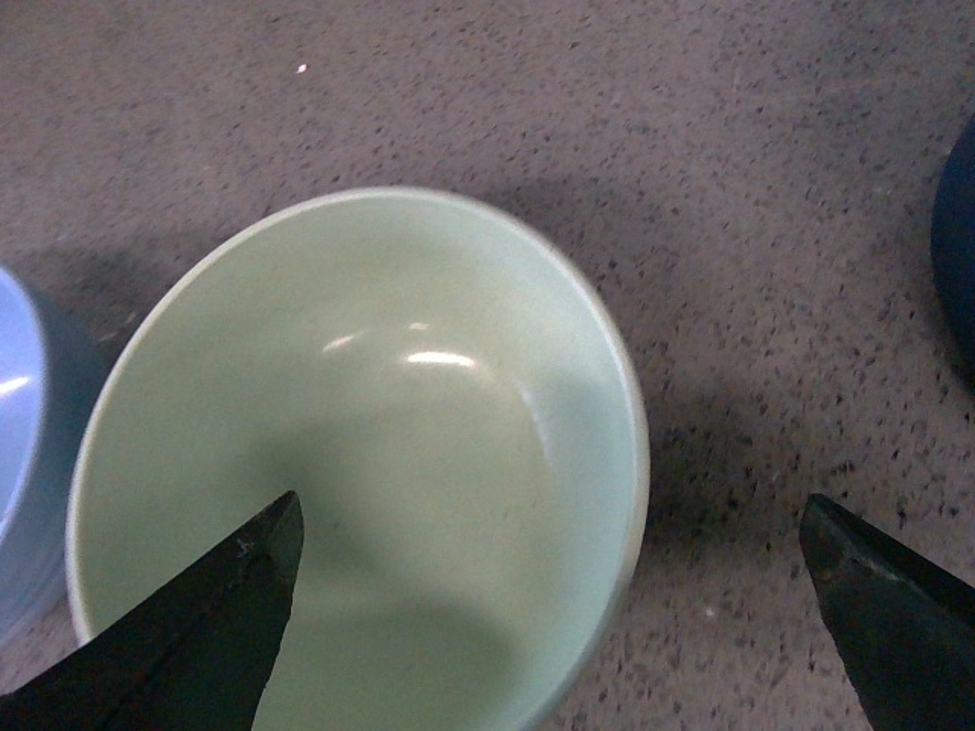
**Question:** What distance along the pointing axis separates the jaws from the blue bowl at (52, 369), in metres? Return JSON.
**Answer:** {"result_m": 0.063}

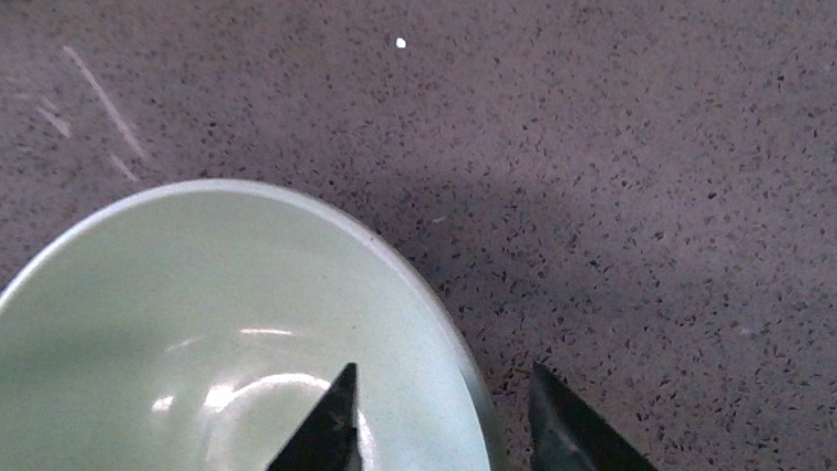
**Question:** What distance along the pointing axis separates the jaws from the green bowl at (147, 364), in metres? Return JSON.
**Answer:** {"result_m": 0.046}

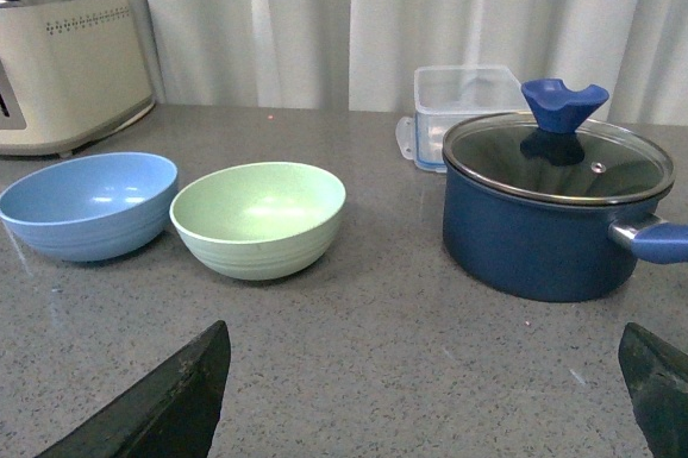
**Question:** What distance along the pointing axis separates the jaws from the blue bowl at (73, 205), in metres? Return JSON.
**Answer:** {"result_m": 0.295}

